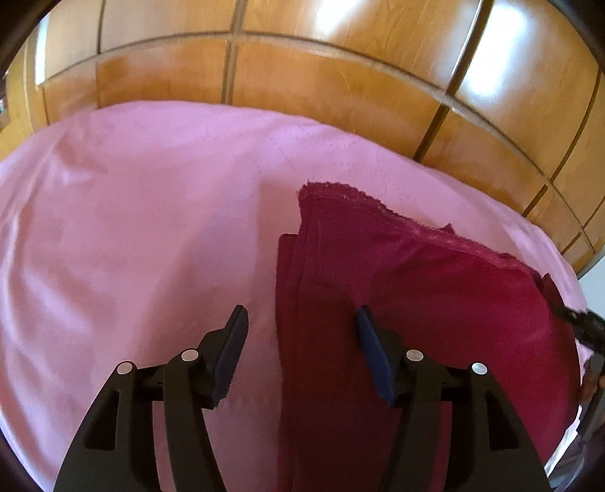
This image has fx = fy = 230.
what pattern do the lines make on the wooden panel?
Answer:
a grid of panels
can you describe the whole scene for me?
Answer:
a dark red piece of fabric, maybe a garment, is laid out on a pink cloth surface that looks like a bed. behind it is a curved, glossy wooden panel split into sections by darker lines. black gripper fingers reach in from the bottom, and another dark gripper-like tool shows at the right edge by the fabric.
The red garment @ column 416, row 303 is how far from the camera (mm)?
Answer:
153 millimeters
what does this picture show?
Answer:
black grippers working around a dark red cloth item on a pink-covered surface in front of a shiny wooden panel.
